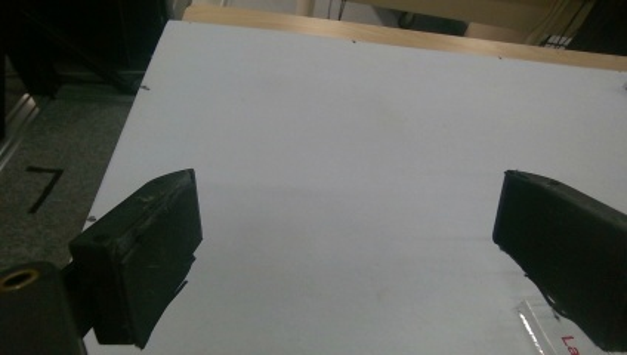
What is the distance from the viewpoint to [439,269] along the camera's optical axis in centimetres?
18.9

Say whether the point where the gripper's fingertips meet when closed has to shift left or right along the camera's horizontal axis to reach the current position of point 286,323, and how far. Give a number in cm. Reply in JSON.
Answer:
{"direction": "left", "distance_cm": 2.3}

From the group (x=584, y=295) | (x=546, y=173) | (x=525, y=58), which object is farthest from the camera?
(x=525, y=58)

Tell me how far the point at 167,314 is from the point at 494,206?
22.0 centimetres

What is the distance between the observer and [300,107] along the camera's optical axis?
0.270 metres

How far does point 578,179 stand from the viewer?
273mm

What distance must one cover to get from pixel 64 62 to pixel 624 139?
5.025ft

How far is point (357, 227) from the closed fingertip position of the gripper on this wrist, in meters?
0.090

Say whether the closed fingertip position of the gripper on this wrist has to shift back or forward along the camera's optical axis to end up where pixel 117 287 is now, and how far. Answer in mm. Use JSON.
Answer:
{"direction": "back", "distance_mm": 54}

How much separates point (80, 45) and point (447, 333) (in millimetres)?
1367

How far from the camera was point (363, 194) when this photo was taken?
21.8cm

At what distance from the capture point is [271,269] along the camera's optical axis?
0.557 feet

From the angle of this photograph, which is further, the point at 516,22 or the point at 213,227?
the point at 516,22

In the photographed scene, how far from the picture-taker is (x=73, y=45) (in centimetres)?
105.2

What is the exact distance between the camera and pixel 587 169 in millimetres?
285

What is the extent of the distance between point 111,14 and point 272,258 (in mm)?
1234

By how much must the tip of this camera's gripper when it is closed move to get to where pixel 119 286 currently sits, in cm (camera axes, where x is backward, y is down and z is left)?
(5.4, 1.3, 4.6)

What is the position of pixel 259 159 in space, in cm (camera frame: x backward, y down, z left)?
(-22.2, -1.3, 3.7)

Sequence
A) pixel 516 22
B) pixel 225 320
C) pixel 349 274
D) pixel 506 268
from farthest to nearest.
pixel 516 22 > pixel 506 268 > pixel 349 274 > pixel 225 320

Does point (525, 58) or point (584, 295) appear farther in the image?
point (525, 58)

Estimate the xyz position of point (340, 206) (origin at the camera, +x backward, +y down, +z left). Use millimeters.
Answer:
(-207, 18, -18)

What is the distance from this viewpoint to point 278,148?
23.2 cm

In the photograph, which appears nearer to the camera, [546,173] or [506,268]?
[506,268]

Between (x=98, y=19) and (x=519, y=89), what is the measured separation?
124.8cm

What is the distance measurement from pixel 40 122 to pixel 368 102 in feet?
4.117

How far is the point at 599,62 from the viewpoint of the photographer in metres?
0.521

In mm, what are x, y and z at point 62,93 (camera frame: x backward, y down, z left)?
(-1188, -312, 935)
